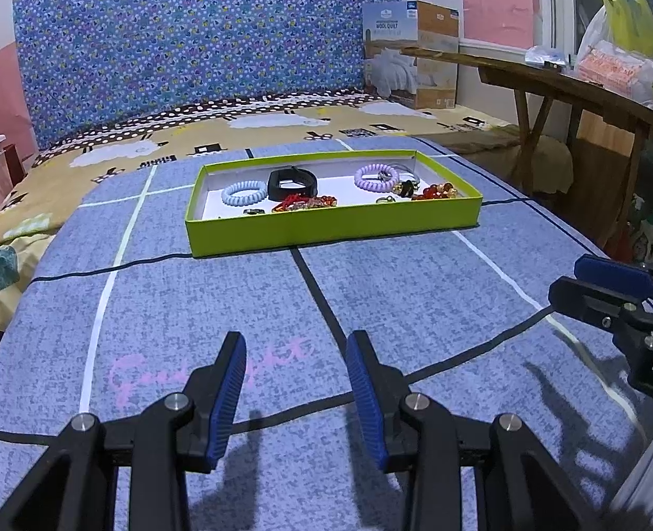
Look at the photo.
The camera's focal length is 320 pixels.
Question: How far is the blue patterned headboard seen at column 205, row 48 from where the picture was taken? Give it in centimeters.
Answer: The camera is 111.3 cm from the blue patterned headboard seen at column 205, row 48.

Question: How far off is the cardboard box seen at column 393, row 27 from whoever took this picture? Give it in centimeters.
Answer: It's 114.5 cm away.

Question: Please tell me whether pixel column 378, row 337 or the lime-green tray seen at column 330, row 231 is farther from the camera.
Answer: The lime-green tray seen at column 330, row 231 lies farther out.

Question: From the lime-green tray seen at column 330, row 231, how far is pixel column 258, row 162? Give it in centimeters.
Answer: Best guess: 16.0 cm.

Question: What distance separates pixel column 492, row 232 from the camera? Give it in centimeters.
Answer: Around 29.6 cm.

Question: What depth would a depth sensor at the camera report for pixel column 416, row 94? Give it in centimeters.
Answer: 123.8 cm.

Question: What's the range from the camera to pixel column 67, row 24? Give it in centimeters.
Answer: Estimated at 73.1 cm.

